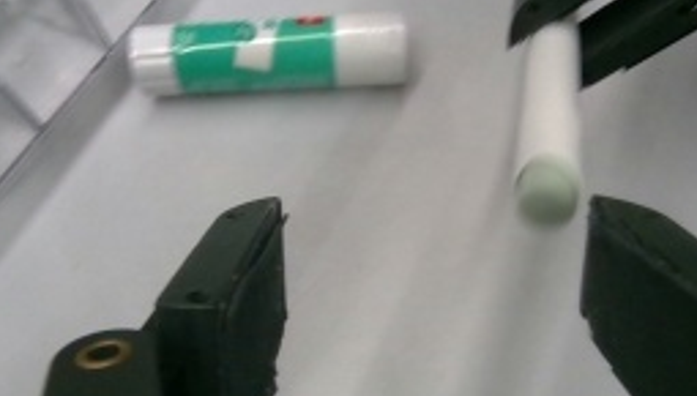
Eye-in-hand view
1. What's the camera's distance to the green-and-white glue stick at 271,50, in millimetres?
208 mm
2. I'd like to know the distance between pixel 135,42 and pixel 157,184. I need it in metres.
0.050 m
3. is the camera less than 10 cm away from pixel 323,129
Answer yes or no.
no
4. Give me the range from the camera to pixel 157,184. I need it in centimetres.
21.4 cm
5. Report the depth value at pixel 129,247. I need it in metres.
0.205 m
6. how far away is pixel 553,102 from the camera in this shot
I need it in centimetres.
12.4 cm
